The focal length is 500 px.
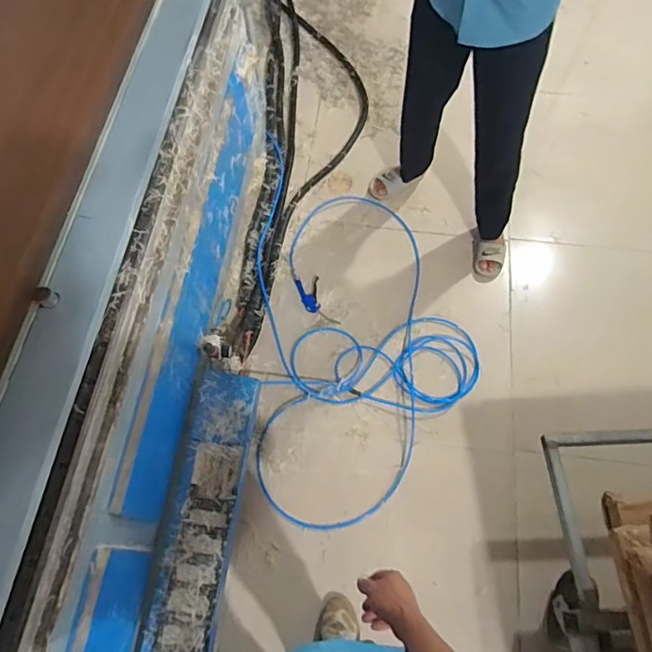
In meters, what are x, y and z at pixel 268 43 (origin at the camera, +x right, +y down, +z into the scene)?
(-0.255, -1.262, 2.288)

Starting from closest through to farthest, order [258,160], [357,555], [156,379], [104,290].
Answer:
[104,290] → [156,379] → [357,555] → [258,160]

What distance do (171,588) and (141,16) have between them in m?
1.377

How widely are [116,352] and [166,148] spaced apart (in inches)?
19.96

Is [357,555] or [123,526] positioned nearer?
[123,526]

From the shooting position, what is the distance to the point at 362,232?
1882 millimetres

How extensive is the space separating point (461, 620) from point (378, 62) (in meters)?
2.178

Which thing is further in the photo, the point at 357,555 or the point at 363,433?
the point at 363,433

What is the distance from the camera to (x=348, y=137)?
81.72 inches

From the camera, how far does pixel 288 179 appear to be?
6.438 ft

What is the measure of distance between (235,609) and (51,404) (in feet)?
2.844

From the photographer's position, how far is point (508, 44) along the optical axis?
1.205m

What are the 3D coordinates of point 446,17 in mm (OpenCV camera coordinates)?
(305, -775, 1267)

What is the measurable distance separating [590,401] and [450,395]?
0.410 metres

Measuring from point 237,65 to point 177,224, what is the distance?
658 millimetres

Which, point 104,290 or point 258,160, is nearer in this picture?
point 104,290

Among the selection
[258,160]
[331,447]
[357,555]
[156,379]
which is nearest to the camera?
[156,379]

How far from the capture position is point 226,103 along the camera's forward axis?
5.026 feet

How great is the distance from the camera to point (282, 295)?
5.794 ft

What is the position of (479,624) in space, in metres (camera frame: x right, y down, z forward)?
(0.407, 0.791, 1.289)

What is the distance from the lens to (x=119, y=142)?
1.073 m

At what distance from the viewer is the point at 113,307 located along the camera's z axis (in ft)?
3.389

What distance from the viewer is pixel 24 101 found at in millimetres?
1079
